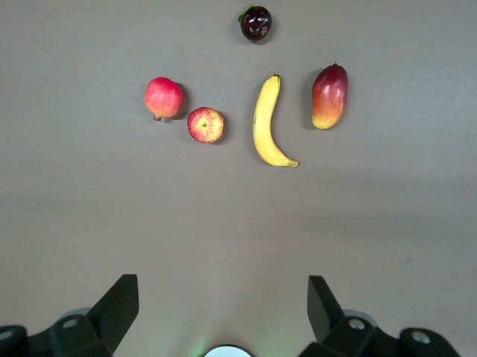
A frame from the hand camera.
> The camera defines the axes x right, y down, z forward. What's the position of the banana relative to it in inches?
(2.3, -2.4, 23.5)
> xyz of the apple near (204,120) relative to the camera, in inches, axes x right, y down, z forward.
(-2.8, -4.7, 22.4)
